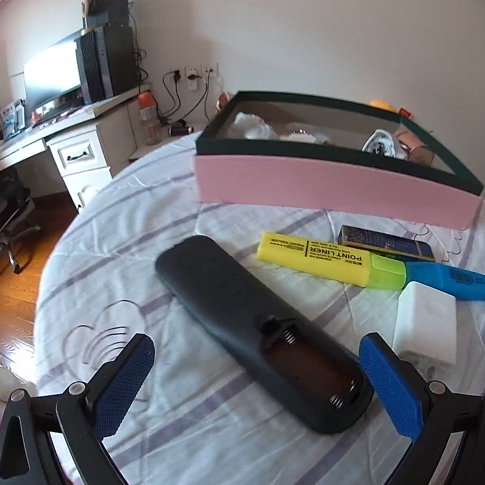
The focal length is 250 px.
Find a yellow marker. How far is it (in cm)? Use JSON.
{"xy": [357, 266], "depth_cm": 14.8}
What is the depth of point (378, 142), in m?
0.223
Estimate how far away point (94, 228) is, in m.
0.187
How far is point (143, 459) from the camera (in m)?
0.081
